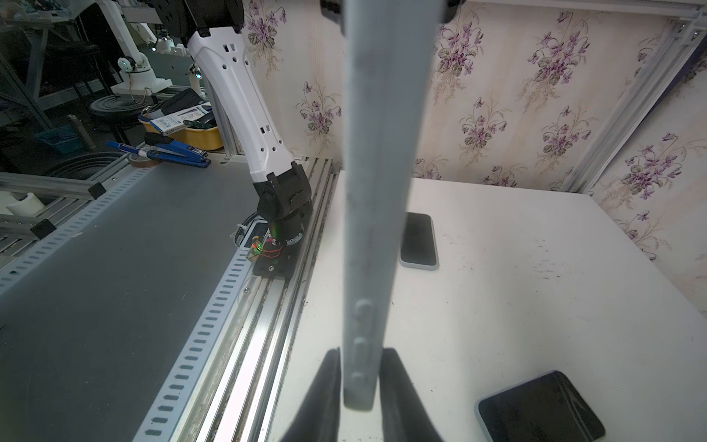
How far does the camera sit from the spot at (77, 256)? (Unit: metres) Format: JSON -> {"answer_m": 0.453}
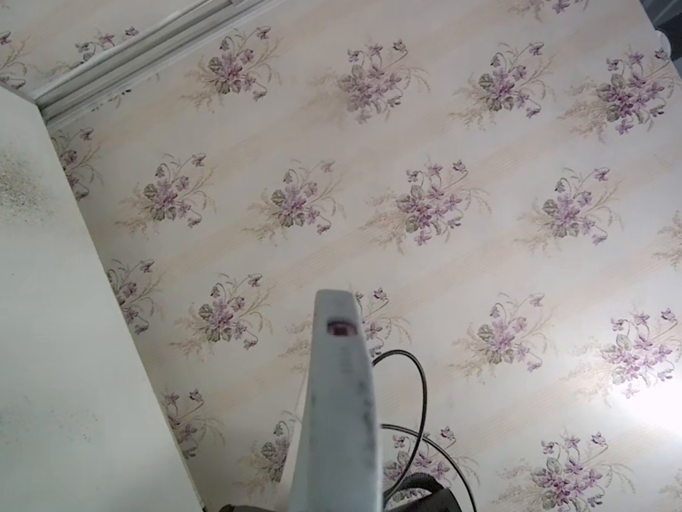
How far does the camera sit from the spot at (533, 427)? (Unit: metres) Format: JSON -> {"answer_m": 0.754}
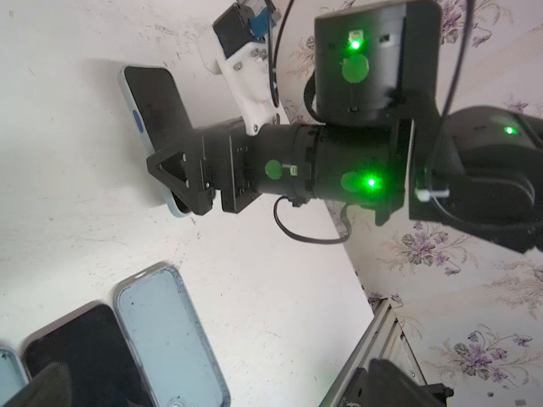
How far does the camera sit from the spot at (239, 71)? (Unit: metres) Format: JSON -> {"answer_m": 0.246}
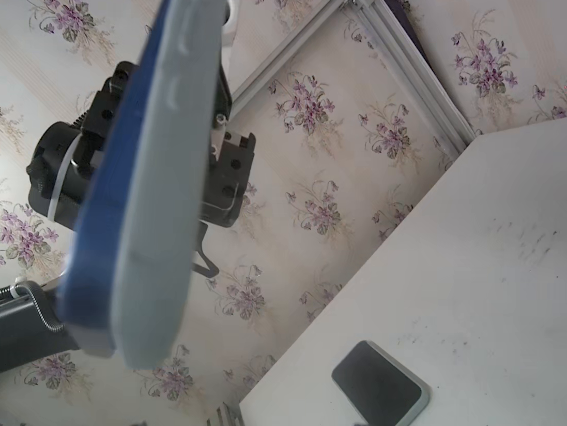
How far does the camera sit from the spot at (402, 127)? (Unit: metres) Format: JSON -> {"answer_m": 0.803}
